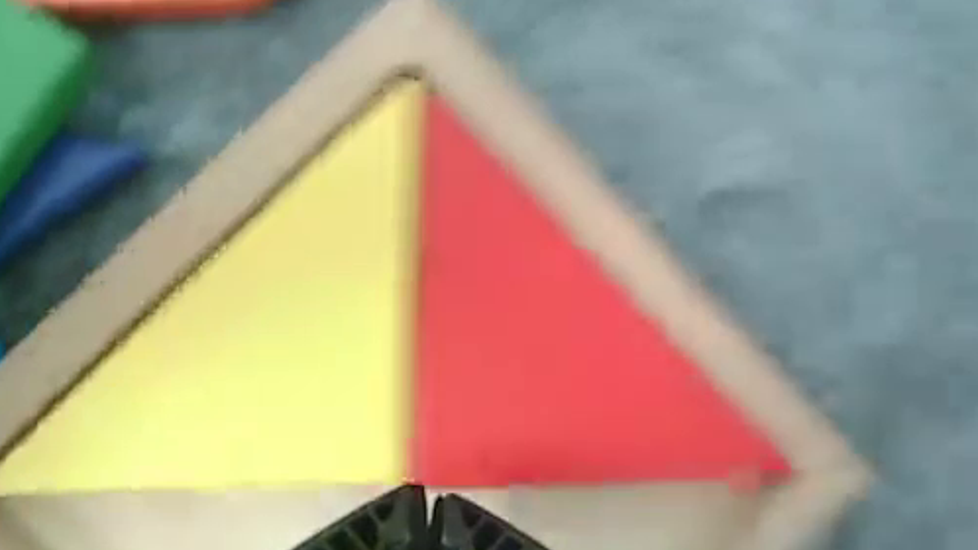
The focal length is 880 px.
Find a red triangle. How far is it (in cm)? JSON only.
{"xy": [548, 384], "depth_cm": 15.1}
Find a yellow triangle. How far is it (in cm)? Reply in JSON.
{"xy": [266, 376], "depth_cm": 14.7}
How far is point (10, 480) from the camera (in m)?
0.143
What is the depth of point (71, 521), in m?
0.150
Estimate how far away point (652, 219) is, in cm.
16.0
